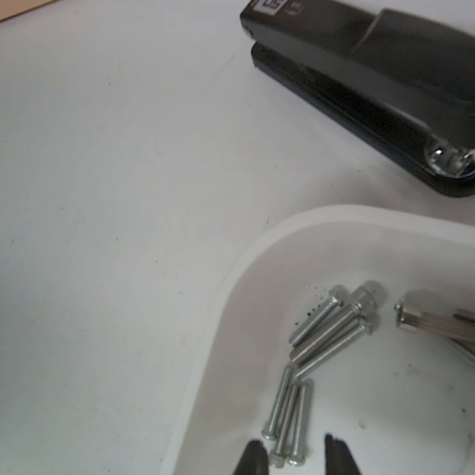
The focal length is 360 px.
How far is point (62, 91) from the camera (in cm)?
26.6
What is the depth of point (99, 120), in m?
0.25
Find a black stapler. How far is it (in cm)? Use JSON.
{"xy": [416, 86], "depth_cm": 13.5}
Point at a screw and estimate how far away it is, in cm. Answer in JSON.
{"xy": [362, 304], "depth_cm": 17.6}
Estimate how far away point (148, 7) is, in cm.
25.9
